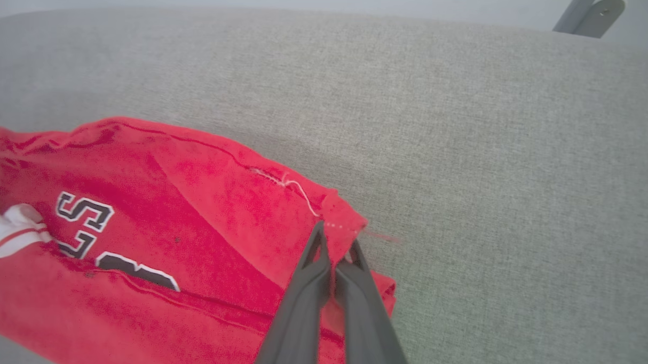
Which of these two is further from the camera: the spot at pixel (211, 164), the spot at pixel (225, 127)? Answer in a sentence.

Measured from the camera, the farther of the spot at pixel (211, 164) and the spot at pixel (225, 127) is the spot at pixel (225, 127).

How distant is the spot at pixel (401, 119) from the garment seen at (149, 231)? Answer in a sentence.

From the garment seen at (149, 231) to the spot at pixel (401, 119) it is 21 cm.

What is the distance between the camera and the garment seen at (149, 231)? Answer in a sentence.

The camera is separated from the garment seen at (149, 231) by 20 cm.

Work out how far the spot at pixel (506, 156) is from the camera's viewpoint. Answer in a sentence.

In this image, the depth of the spot at pixel (506, 156) is roughly 19 cm.

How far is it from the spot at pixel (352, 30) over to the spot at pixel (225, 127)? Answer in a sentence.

The spot at pixel (225, 127) lies at a distance from the spot at pixel (352, 30) of about 15 cm.

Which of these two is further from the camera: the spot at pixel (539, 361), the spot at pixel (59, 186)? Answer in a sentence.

In terms of distance to the camera, between the spot at pixel (539, 361) and the spot at pixel (59, 186) the larger belongs to the spot at pixel (59, 186).

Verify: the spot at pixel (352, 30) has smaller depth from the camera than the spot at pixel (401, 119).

Nope

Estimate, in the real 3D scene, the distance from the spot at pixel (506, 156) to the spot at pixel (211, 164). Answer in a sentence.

The Euclidean distance from the spot at pixel (506, 156) to the spot at pixel (211, 164) measures 21 cm.

